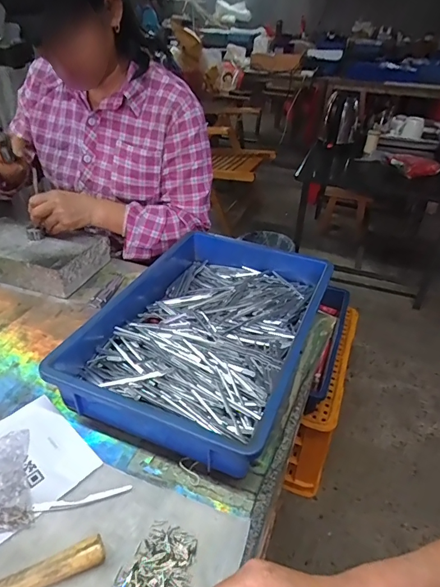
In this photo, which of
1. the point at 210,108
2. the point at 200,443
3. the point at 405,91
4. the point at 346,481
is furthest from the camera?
the point at 210,108

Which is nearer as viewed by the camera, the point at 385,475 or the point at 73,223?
the point at 73,223

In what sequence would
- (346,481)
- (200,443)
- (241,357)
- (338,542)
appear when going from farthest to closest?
(346,481) → (338,542) → (241,357) → (200,443)

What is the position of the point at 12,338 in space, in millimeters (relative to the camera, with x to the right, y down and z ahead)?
(-320, 69, 640)

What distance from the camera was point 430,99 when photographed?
171.2 centimetres

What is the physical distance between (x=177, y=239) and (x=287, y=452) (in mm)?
500

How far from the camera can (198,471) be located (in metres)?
0.484

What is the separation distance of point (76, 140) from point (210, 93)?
1.505m

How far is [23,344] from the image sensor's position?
2.072ft

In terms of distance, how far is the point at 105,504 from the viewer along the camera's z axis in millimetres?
447

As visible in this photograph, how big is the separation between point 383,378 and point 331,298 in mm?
339

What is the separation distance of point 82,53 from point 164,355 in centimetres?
48.8

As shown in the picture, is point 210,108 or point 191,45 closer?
point 191,45

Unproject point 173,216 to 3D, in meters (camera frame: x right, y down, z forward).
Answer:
(-0.094, -0.153, 0.832)

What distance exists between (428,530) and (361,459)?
203 mm

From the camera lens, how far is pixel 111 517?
436mm

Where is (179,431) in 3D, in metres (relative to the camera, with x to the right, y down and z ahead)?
(-0.043, 0.149, 0.450)

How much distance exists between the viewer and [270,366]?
583mm

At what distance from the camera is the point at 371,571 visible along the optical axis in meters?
0.289

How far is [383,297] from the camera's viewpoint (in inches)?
66.63

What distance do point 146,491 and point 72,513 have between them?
78 mm

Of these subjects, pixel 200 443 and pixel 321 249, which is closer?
pixel 200 443

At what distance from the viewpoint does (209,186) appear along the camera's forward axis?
2.810 feet
